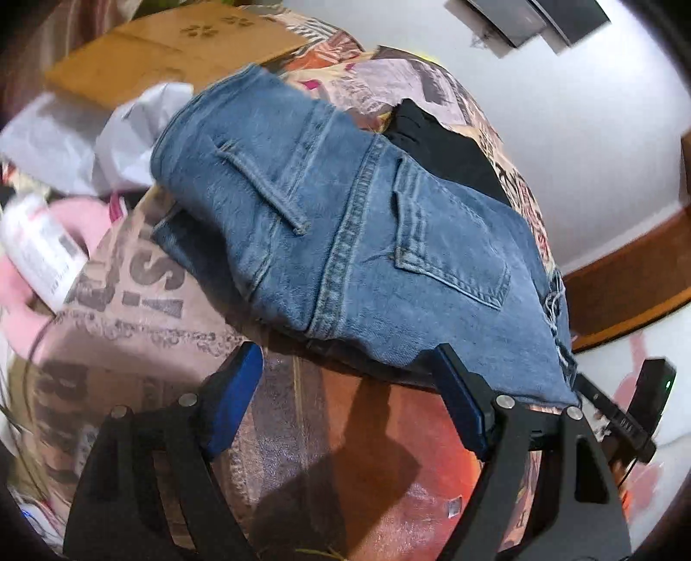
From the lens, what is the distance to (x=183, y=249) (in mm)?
116

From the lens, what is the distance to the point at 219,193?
0.353 ft

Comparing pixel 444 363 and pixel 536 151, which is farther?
pixel 536 151

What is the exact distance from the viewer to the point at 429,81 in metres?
0.499

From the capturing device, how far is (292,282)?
113 mm

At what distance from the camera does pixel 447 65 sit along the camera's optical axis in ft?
3.288

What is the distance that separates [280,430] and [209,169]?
12.3cm

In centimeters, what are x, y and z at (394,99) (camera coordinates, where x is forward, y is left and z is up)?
(41.4, -9.0, 34.0)

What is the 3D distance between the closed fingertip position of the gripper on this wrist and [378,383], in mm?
27

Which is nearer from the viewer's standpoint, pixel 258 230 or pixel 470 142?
pixel 258 230

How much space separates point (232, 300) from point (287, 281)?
1.37 inches

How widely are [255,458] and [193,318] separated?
0.070 metres

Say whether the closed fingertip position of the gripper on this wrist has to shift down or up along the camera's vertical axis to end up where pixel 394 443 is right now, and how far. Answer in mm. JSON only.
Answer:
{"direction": "down", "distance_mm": 50}

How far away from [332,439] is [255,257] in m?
0.089

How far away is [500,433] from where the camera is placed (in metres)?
0.057

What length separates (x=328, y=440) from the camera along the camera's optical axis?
106mm

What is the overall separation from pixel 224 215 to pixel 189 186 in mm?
24

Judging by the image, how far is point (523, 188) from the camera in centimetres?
61.4

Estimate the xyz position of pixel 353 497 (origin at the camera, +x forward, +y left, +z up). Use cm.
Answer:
(9.2, -0.3, -10.0)

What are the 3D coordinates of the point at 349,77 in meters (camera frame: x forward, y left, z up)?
(0.410, -0.004, 0.392)

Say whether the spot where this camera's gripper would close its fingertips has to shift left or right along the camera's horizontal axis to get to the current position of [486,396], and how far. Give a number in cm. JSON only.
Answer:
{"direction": "right", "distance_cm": 4.6}

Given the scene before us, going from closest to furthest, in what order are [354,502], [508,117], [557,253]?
1. [354,502]
2. [508,117]
3. [557,253]

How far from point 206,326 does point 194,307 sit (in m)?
0.011

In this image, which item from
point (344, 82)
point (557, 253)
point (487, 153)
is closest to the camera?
point (344, 82)

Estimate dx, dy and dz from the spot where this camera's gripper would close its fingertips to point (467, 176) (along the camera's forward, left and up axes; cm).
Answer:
(23.0, -18.6, 19.3)

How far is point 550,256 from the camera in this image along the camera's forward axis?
0.549 m

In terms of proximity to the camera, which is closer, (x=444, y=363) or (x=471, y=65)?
(x=444, y=363)
